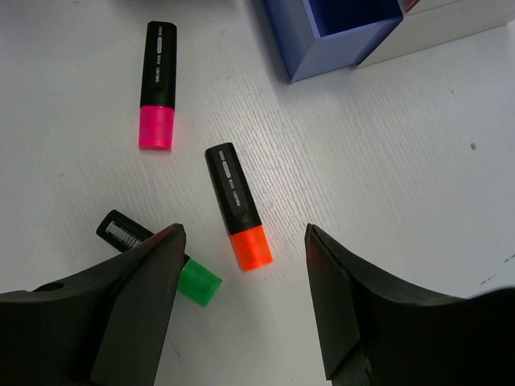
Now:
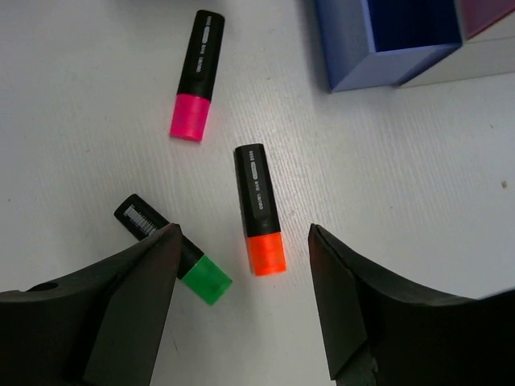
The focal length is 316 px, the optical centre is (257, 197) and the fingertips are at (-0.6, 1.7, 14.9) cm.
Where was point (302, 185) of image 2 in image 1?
[276, 176]
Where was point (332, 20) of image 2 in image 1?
[280, 12]
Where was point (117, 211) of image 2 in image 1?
[99, 229]
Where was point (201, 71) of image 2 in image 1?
[160, 81]
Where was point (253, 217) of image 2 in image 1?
[233, 214]
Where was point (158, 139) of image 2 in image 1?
[129, 153]
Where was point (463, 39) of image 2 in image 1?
[402, 12]
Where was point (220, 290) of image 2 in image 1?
[210, 291]
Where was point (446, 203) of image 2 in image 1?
[419, 172]
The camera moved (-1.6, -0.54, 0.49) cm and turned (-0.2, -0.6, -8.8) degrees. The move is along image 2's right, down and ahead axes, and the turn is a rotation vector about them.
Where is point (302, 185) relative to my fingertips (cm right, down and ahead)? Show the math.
Match in image 1: (276, 176)
Lens distortion: small
Without the rotation = (276, 176) rotated by (0.2, 0.6, 8.8) degrees = (282, 178)
Shift in x = 282 - 302 = -20 px
Pixels from centre = 282 - 257 = 25 px
Depth = (focal length · move right - pixels from centre · move ahead) / shift = (316 · (-1.6) - 25 · 0.49) / (-20) = (-505.6 - 12.25) / (-20) = -517.85 / (-20) = 25.9 cm
Right of the camera = (x - centre x) · depth / focal length = (302 - 257) · 25.9 / 316 = 3.7 cm
Down from the camera = (y - centre y) · depth / focal length = (185 - 197) · 25.9 / 316 = -1.0 cm
From the fingertips = (right, down, depth) - fingertips = (3.7, -1.0, 25.9) - (-0.6, 1.7, 14.9) = (4.3, -2.7, 11.0) cm
Between the fingers? no
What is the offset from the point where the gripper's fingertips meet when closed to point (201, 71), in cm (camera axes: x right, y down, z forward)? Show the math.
Match in image 1: (160, 81)
Lens distortion: small
Without the rotation = (160, 81) rotated by (0.2, 0.6, 8.8) degrees = (182, 67)
Shift in x = 182 - 201 = -19 px
Pixels from centre = 182 - 257 = -75 px
Depth = (focal length · move right - pixels from centre · move ahead) / shift = (316 · (-1.6) - (-75) · 0.49) / (-19) = (-505.6 - (-36.75)) / (-19) = -468.85 / (-19) = 24.7 cm
Right of the camera = (x - centre x) · depth / focal length = (201 - 257) · 24.7 / 316 = -4.4 cm
Down from the camera = (y - centre y) · depth / focal length = (71 - 197) · 24.7 / 316 = -9.8 cm
From the fingertips = (right, down, depth) - fingertips = (-4.4, -9.8, 24.7) - (-0.6, 1.7, 14.9) = (-3.8, -11.5, 9.8) cm
Between the fingers? no
